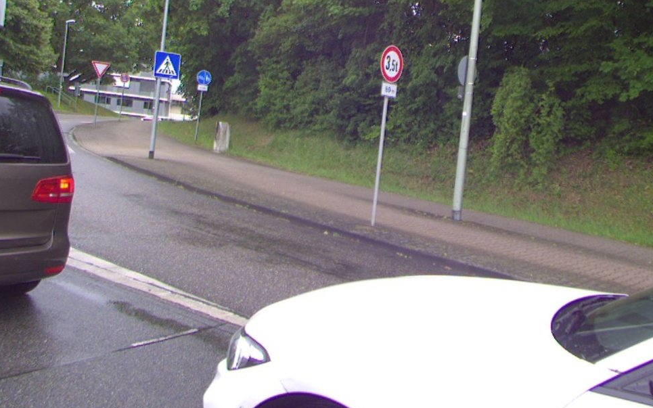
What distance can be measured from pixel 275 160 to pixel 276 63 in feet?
22.9

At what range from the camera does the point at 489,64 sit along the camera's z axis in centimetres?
1955

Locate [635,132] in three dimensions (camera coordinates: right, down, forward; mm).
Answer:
(7899, -1756, 16745)

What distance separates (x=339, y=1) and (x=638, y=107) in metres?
9.48

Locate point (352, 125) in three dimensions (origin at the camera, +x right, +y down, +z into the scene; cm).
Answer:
(91, -256, 2239)

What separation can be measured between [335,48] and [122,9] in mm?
55809

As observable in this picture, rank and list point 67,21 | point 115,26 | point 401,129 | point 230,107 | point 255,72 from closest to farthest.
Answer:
point 401,129 → point 255,72 → point 230,107 → point 67,21 → point 115,26

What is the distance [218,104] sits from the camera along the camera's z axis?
40062mm

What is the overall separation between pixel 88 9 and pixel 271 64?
49646mm

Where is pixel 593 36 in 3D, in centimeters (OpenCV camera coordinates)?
(660, -396, 1598)

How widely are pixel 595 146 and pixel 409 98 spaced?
5.64m

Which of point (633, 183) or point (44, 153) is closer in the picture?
point (44, 153)

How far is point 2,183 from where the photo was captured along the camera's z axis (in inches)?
173

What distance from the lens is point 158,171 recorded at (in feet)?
55.3

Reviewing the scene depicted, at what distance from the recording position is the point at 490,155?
18.9 metres

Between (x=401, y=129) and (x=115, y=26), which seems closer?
(x=401, y=129)

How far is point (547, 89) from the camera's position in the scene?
59.3 ft

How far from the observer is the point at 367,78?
2408 centimetres

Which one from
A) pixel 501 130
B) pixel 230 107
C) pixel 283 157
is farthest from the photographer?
pixel 230 107

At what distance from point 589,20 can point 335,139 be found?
34.6ft

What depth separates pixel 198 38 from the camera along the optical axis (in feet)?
102

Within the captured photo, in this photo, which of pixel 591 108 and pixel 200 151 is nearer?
pixel 591 108

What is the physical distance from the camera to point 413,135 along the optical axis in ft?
68.5
